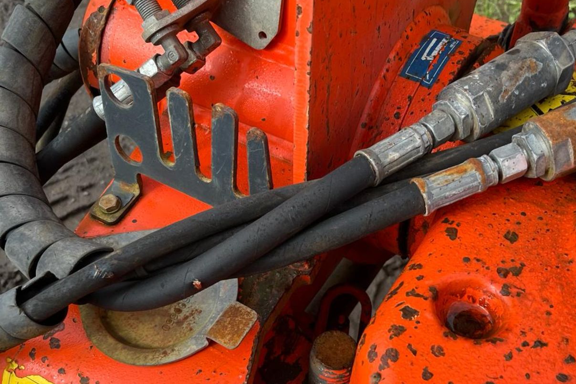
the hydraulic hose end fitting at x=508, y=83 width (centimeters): 4
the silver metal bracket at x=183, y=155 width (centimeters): 13
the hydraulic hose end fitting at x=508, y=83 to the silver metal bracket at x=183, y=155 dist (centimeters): 23
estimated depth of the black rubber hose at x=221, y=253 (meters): 0.61
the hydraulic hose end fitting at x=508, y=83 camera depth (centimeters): 67
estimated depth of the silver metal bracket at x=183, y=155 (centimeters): 69
